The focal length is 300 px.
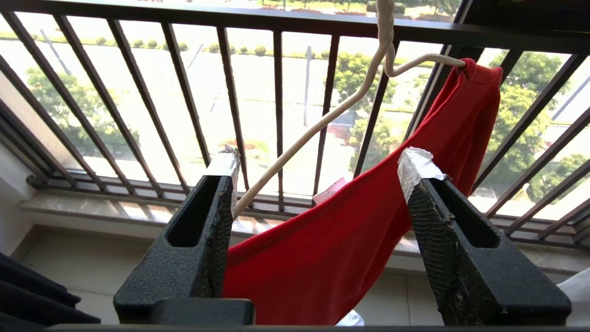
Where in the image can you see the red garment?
(351,240)

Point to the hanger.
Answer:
[317, 124]

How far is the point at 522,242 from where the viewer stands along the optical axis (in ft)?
3.683
